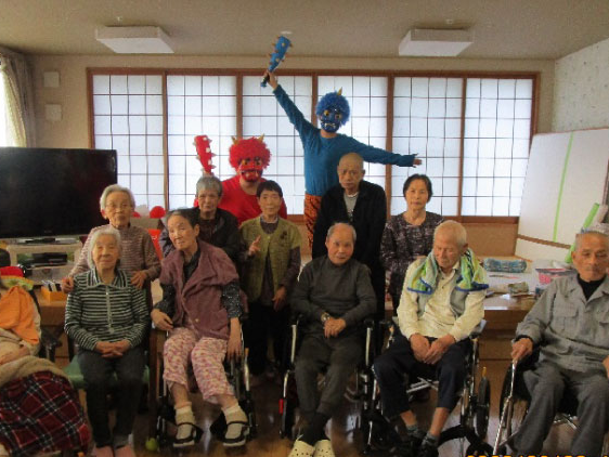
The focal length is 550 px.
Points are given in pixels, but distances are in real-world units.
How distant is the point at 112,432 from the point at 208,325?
2.08ft

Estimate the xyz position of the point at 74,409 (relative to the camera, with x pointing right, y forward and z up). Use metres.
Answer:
(-0.87, 2.04, -0.69)

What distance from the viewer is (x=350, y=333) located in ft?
8.45

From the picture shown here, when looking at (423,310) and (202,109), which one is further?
(202,109)

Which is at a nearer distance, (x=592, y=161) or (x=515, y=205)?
(x=592, y=161)

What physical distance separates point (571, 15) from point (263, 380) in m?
3.94

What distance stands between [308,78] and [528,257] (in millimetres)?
3388

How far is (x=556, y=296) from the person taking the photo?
2.30m

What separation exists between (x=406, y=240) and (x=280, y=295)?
714 millimetres

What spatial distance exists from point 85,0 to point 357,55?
3185 mm

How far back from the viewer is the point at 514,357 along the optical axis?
2.16 meters

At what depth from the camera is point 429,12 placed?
15.2 feet

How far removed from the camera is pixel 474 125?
6.85 metres

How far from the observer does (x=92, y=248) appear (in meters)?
2.45

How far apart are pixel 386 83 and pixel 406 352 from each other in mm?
4952

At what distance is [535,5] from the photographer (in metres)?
4.37

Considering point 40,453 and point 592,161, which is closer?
point 40,453

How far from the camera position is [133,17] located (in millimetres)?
4852

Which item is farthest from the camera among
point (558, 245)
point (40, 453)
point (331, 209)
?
point (558, 245)

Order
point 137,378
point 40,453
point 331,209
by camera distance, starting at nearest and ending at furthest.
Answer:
1. point 40,453
2. point 137,378
3. point 331,209

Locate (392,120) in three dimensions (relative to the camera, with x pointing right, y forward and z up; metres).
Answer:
(1.09, 6.77, 1.32)

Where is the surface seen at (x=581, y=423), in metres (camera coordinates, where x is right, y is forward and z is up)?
(1.01, 1.98, -0.72)

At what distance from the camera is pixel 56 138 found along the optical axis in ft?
21.9
